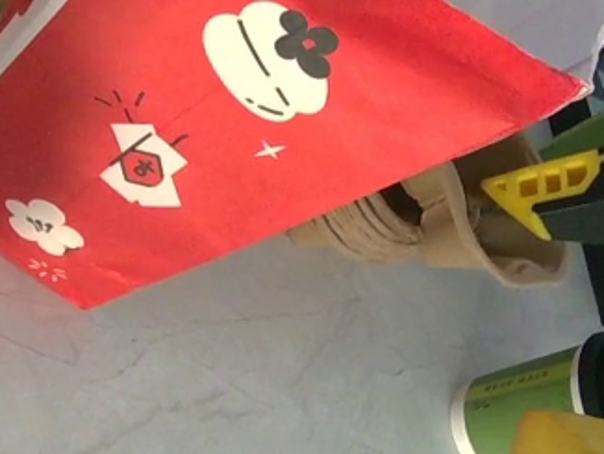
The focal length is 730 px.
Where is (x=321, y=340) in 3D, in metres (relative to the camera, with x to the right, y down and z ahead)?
(0.010, 0.069, 0.462)

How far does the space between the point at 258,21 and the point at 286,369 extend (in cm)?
28.4

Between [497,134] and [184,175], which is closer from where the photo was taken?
[497,134]

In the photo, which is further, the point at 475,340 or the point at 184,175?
the point at 475,340

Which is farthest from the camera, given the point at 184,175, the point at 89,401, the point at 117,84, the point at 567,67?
the point at 89,401

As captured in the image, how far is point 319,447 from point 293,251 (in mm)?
118

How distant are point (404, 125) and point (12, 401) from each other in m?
0.226

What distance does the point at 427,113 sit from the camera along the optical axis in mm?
197

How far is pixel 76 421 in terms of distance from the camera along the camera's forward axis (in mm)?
339

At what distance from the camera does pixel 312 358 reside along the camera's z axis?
1.486 feet

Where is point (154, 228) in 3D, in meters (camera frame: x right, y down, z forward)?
(-0.057, 0.001, 0.278)

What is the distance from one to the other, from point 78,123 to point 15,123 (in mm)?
29

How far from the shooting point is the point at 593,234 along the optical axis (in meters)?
0.364

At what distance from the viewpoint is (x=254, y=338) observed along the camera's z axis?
1.402 feet

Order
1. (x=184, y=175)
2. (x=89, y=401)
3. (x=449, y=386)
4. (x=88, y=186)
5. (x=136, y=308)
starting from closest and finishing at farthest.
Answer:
(x=184, y=175)
(x=88, y=186)
(x=89, y=401)
(x=136, y=308)
(x=449, y=386)

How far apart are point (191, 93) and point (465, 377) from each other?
0.388 meters

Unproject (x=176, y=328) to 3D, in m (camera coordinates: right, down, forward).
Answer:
(-0.068, 0.055, 0.394)

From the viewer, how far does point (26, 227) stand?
305 millimetres

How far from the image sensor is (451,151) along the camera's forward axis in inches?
8.12

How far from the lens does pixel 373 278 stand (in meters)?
0.513

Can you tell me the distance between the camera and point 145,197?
0.264 meters

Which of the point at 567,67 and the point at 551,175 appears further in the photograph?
the point at 551,175

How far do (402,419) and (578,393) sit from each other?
4.17 inches
